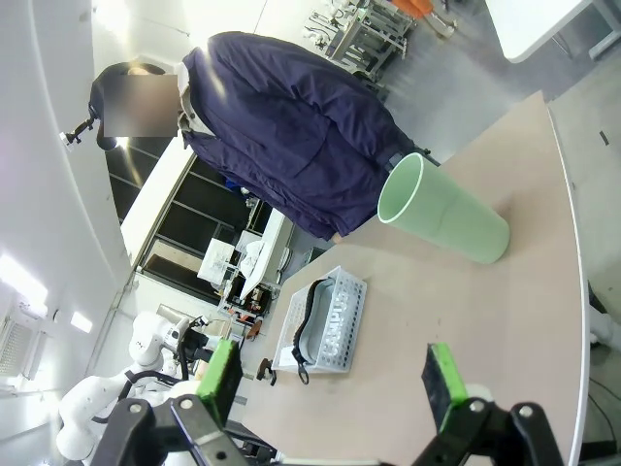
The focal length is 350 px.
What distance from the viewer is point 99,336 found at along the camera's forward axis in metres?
4.74

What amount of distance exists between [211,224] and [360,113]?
17.164 ft

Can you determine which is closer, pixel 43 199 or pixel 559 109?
pixel 559 109

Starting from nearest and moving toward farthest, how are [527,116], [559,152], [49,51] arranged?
[559,152] → [527,116] → [49,51]

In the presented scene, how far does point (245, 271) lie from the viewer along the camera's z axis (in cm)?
256.3

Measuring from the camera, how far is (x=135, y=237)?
5.22m

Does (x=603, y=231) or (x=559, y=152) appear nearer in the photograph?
(x=559, y=152)

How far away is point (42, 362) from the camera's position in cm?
275.2

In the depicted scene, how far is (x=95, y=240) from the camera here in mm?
3754

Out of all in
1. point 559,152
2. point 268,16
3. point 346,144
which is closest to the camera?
point 559,152

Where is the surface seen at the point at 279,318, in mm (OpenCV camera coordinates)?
(-115, 286, 1260)

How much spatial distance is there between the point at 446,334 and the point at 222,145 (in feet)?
2.21

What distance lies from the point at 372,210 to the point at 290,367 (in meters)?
0.43

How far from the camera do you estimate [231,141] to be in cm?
79.1

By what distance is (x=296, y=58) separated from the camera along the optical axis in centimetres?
64.3

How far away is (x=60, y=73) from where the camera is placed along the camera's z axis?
6.549ft

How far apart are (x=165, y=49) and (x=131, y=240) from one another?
3.06m

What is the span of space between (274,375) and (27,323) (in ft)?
9.39

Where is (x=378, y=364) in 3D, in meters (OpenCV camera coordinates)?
(0.115, 0.209, 0.561)

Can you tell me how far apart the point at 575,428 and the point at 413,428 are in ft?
0.78

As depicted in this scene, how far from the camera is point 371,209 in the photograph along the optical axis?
878 mm

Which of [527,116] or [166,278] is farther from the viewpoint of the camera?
[166,278]

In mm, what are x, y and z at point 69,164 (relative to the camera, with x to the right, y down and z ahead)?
(-2222, -703, 2622)
